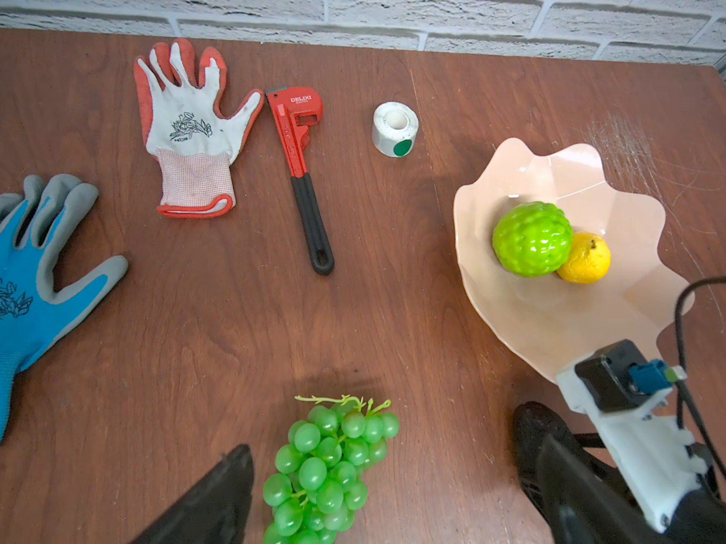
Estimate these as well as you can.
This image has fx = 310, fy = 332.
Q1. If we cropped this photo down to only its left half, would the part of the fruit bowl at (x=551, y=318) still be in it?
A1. No.

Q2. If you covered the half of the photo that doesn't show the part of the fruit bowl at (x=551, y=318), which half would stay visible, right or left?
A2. Right.

